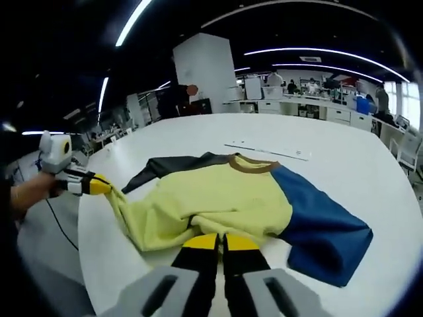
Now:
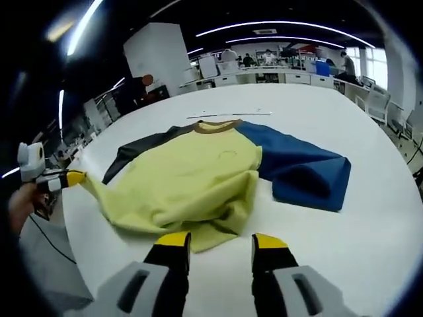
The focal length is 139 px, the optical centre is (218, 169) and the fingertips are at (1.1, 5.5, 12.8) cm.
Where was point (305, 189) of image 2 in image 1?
[320, 262]
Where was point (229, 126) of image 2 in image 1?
[265, 168]
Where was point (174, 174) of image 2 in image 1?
[199, 209]
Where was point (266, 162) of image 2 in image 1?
[293, 224]
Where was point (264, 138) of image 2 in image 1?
[298, 192]
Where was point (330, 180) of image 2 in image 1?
[346, 258]
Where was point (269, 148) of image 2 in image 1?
[301, 207]
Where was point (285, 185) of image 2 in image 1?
[303, 254]
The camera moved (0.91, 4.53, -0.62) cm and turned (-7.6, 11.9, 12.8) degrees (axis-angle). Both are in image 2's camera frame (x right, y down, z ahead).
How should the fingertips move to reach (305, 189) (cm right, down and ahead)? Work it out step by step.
Match in image 1: (320, 262)
Lens distortion: too large to triangulate
Depth by eye ~ 15.8 cm
Right of the camera ~ 11.5 cm
Down from the camera ~ 2.7 cm
Offset = (right, down, depth) - fingertips = (11.5, 2.7, 15.8) - (1.1, 5.5, 12.8) = (10.4, -2.8, 3.0) cm
If I closed now, would that point be between the fingertips? no
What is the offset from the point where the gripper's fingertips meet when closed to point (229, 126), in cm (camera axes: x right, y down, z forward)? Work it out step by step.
Match in image 1: (265, 168)
Lens distortion: too large to triangulate
Depth by eye ~ 33.2 cm
Right of the camera ~ 2.7 cm
Down from the camera ~ -10.7 cm
Offset = (right, down, depth) - fingertips = (2.7, -10.7, 33.2) - (1.1, 5.5, 12.8) = (1.6, -16.2, 20.4) cm
If I closed now, would that point be between the fingertips? no
